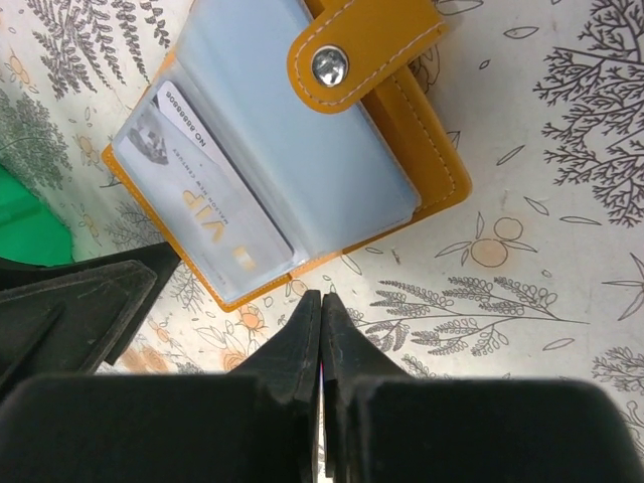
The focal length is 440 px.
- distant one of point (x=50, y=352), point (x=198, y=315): point (x=198, y=315)
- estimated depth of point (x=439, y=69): 4.9 inches
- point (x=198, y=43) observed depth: 5.5 inches
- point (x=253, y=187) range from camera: 6.3 inches
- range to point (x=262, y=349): 3.7 inches
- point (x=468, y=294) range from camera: 6.0 inches
